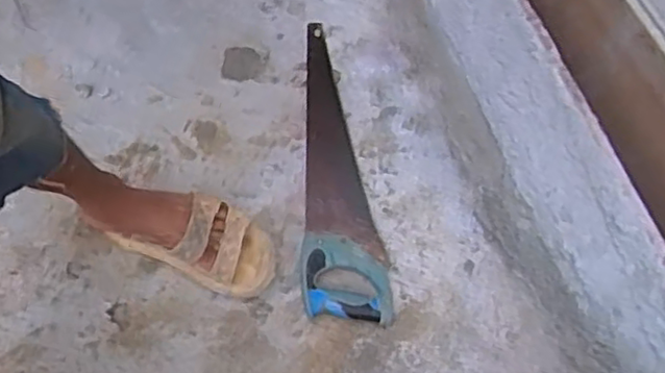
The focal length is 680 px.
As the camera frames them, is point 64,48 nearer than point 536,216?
No

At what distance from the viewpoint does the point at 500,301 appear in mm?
1011

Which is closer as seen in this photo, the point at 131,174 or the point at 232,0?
the point at 131,174

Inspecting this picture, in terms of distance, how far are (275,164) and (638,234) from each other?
1.846 ft

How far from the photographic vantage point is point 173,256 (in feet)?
3.328

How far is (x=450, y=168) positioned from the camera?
3.570 ft

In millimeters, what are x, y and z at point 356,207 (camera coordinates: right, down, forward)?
(39, 34, 1068)

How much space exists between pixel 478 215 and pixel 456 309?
0.149 metres

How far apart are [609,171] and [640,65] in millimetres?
181

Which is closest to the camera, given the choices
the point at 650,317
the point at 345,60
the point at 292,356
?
the point at 650,317

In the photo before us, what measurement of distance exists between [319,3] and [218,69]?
23.9 cm

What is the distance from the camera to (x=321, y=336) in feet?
3.249

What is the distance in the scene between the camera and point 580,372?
901 mm

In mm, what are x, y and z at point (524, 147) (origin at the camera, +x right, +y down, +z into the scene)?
(259, -53, 914)

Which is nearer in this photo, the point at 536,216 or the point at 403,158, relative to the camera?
the point at 536,216

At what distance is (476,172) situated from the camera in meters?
1.036

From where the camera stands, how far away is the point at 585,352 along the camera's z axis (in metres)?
0.884

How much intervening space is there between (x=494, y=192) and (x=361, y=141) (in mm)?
245

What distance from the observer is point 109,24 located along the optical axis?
4.046 ft

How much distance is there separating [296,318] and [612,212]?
46.4 centimetres

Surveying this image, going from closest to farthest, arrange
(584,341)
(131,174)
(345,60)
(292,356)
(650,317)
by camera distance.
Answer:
(650,317) → (584,341) → (292,356) → (131,174) → (345,60)

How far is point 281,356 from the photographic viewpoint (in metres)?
0.975

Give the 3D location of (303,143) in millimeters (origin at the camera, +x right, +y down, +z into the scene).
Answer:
(-48, -72, 1129)
